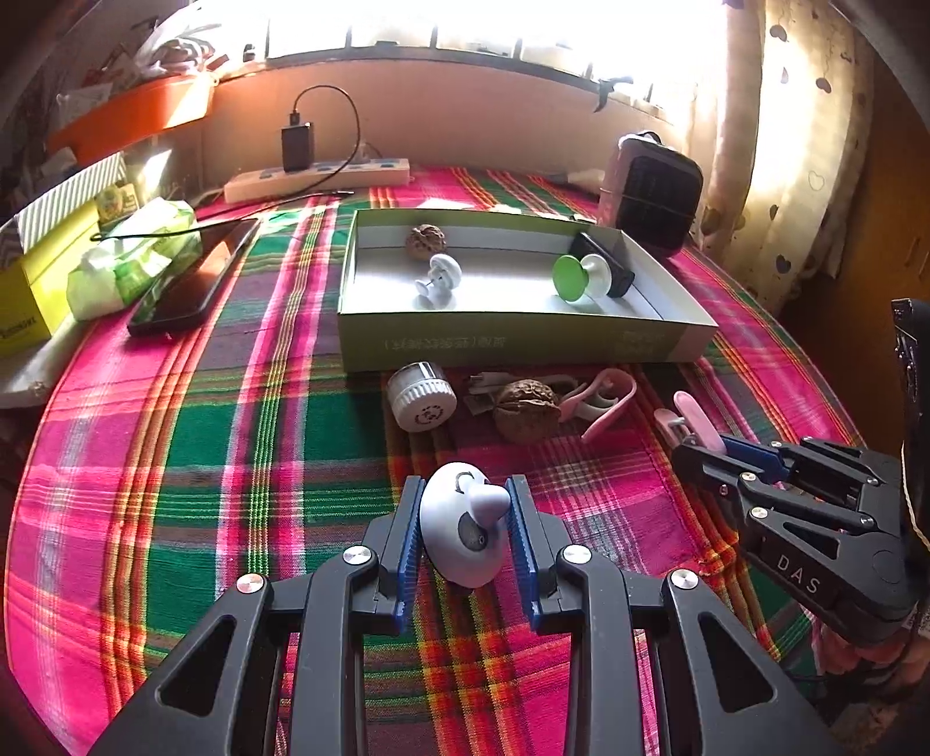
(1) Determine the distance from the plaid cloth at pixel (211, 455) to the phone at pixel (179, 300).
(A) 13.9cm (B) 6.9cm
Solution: A
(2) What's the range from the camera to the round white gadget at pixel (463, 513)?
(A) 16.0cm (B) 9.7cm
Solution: B
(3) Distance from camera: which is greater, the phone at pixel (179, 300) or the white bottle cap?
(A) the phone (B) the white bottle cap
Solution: A
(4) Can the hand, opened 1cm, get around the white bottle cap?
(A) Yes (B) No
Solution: B
